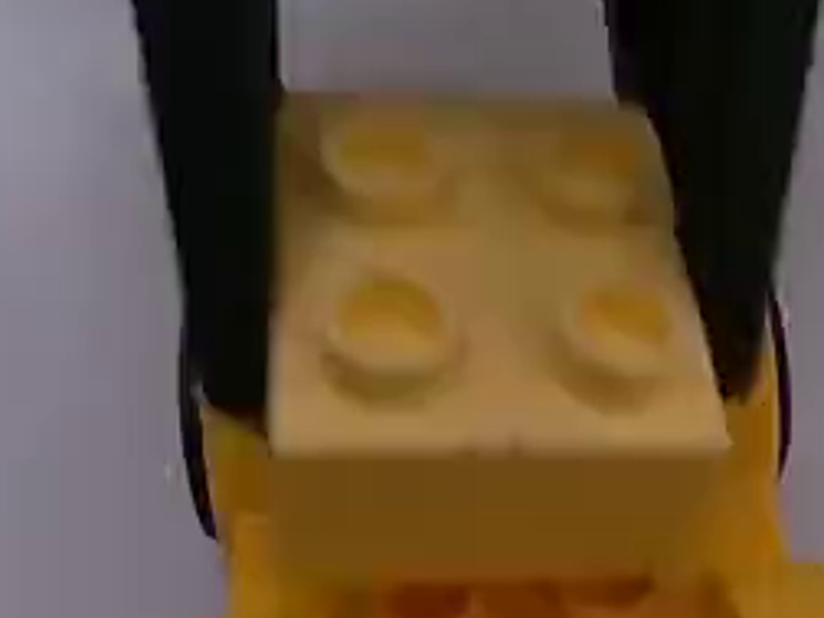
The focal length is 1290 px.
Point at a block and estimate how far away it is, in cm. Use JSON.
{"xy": [488, 358], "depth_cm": 9.3}
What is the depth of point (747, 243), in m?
0.097
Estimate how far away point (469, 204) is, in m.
0.101
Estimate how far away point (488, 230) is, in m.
0.100
